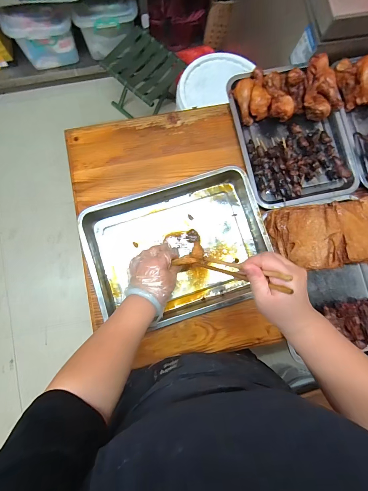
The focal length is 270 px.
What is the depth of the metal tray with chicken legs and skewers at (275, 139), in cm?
63.4
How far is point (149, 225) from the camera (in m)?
0.577
